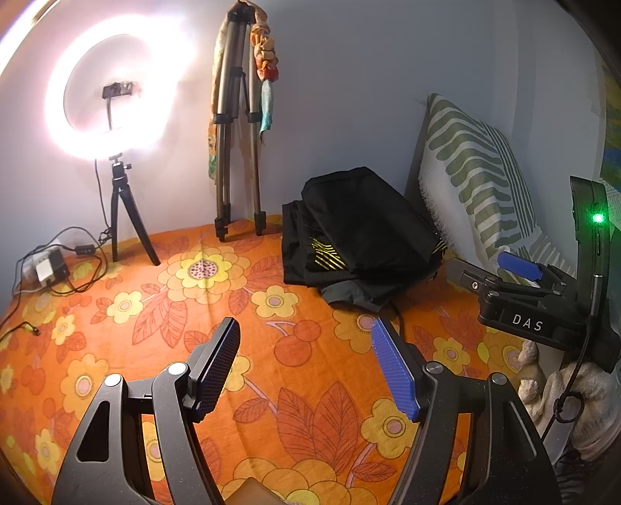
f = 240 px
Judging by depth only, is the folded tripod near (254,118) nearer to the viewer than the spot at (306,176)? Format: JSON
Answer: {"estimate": true}
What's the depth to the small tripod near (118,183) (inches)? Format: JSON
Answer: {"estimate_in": 12}
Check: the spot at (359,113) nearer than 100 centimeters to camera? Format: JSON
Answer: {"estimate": true}
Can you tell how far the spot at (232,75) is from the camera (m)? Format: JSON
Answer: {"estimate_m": 0.32}
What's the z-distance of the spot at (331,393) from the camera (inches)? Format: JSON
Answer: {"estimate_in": 9}
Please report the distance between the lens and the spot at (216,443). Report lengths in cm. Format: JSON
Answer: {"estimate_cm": 17}
